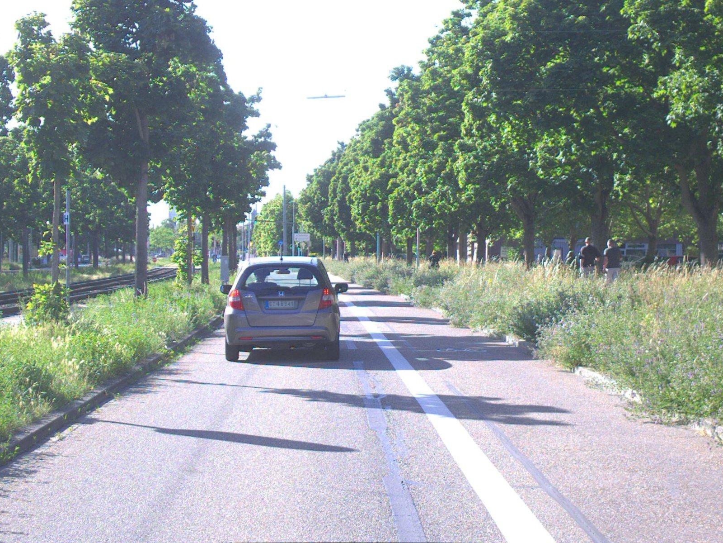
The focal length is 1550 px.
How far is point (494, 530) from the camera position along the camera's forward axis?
864cm

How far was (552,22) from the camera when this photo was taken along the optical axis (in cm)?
4202

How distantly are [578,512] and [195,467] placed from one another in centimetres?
310

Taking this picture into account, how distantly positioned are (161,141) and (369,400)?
15962 mm

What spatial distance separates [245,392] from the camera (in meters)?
17.4

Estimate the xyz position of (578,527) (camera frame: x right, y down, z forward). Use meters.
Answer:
(1.22, 1.43, 8.75)

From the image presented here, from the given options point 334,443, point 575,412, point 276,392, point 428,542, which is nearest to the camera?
point 428,542

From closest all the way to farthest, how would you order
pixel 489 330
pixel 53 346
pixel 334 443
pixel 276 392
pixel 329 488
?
pixel 329 488
pixel 334 443
pixel 276 392
pixel 53 346
pixel 489 330

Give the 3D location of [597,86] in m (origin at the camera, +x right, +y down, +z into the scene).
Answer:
(6.32, -4.92, 41.52)

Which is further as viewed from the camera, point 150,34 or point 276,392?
point 150,34

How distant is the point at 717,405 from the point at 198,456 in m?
4.31

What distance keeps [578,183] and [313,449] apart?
147ft

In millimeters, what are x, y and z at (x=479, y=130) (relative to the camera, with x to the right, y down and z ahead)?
(4370, -5172, 57228)

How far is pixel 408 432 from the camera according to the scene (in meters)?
13.4

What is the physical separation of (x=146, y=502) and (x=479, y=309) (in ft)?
75.6

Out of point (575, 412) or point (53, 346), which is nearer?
point (575, 412)

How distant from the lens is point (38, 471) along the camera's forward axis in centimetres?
1095

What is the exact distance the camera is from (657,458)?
11669mm

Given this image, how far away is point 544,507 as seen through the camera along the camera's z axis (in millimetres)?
9524

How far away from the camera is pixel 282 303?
21489mm

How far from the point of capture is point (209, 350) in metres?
25.0

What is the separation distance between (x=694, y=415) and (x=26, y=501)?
20.5 feet

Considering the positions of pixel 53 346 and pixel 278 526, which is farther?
pixel 53 346
